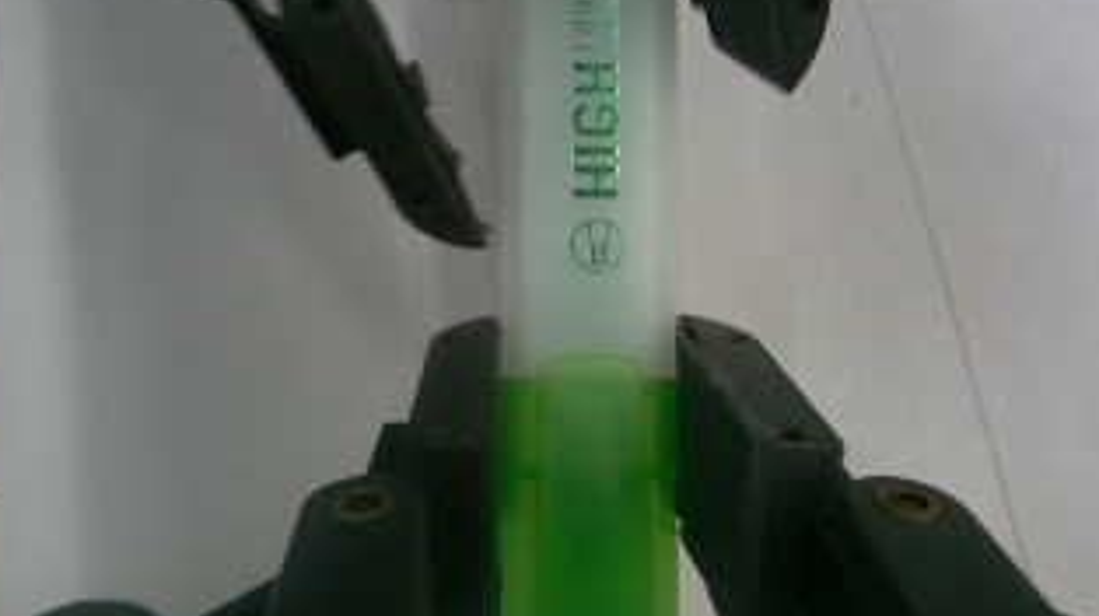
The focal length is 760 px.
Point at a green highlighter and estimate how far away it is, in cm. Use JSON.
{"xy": [586, 428], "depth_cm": 8.2}
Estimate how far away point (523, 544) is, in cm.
8.2
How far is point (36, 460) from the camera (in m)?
0.149
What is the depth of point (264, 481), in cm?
14.9
